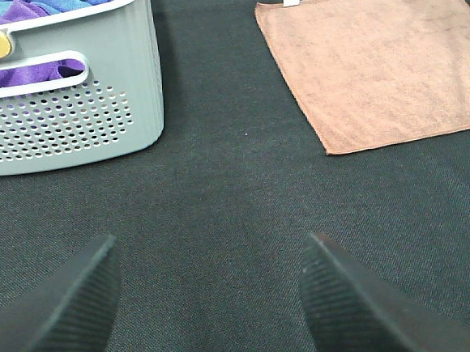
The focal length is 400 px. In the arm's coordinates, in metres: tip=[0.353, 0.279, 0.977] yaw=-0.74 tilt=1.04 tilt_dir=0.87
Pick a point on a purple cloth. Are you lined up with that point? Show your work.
Purple cloth: pixel (23, 72)
Spot straight below the gripper: below the image
Offset right in the image: about -0.174 m
Offset up in the image: about 0.241 m
Image right, in the arm's axes = (cos(yaw), sin(yaw)) = (cos(-0.74), sin(-0.74)) = (0.738, -0.674)
Image up, in the arm's axes = (-sin(yaw), cos(yaw)) = (0.674, 0.738)
Move = offset right * image right + offset up * image up = -0.174 * (0.738, -0.674) + 0.241 * (0.674, 0.738) = (0.034, 0.295) m
Goal = tip + move = (0.353, 0.279) + (0.034, 0.295) = (0.387, 0.574) m
Distance to move = sqrt(0.034^2 + 0.295^2) = 0.297 m
Lined up (within 0.02 m)? 0.297 >= 0.02, so no
